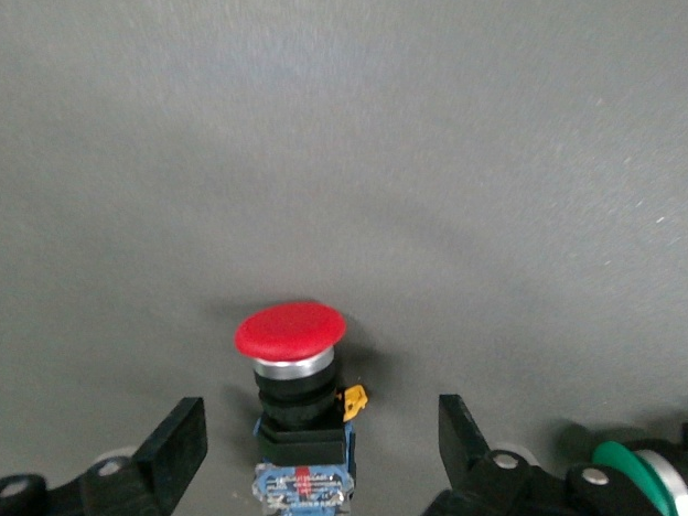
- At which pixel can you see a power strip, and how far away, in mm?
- No power strip in this image
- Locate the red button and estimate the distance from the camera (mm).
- (293, 404), 139 millimetres
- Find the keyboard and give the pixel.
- Not in frame
